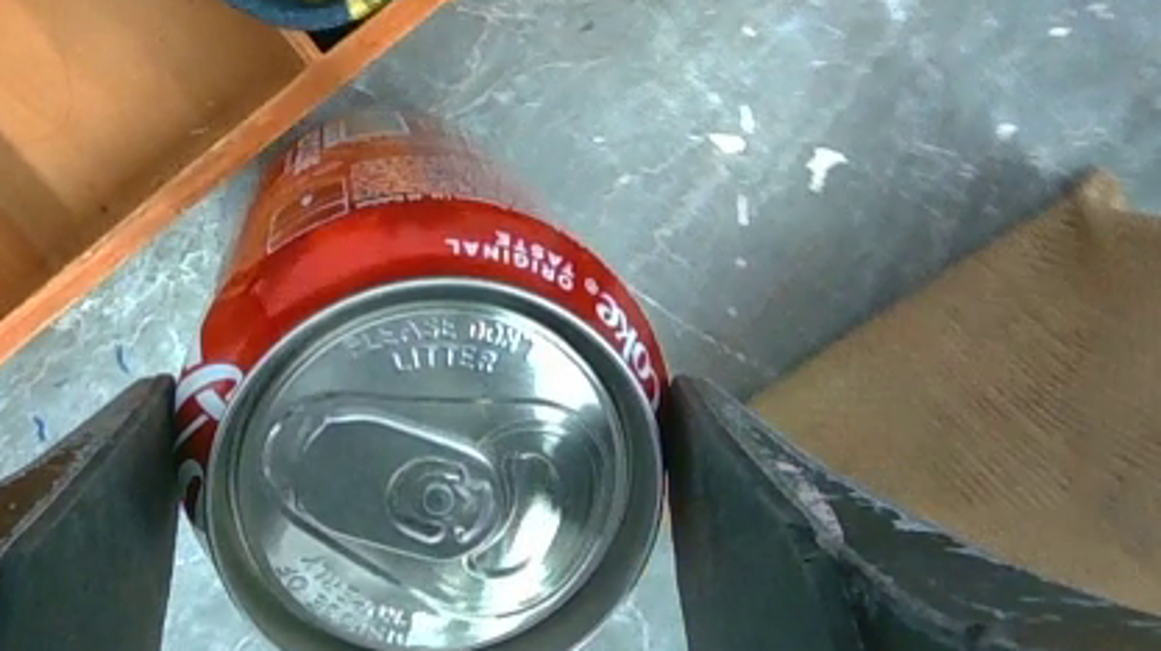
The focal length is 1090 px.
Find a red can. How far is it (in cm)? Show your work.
Position in the image: (421, 390)
Edge pixels: (243, 611), (574, 239)
Size in pixels = sqrt((574 - 243)**2 + (611 - 239)**2) = 498 px
True size ~ 6.0 cm
Depth = focal length * true size / size in pixels = 1090 * 6.0 / 498 = 13.1 cm
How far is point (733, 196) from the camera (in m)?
0.27
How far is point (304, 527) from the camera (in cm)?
12.6
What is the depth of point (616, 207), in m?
0.27
